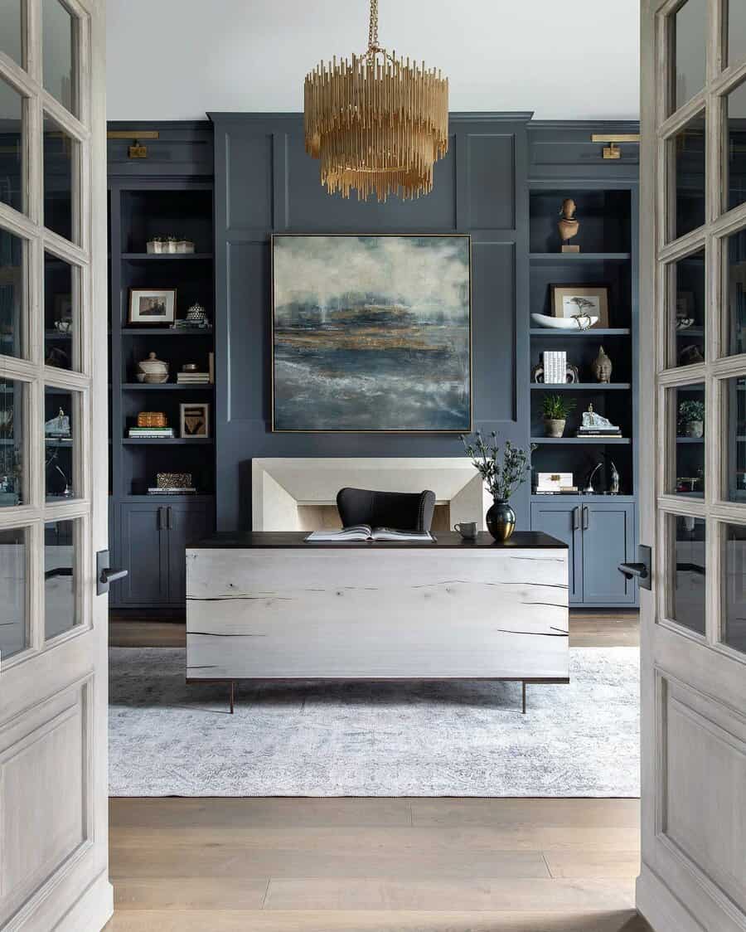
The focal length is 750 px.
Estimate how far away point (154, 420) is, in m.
5.395
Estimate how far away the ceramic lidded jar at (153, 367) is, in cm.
537.9
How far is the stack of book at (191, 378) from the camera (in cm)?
537.9
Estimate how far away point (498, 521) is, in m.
3.393
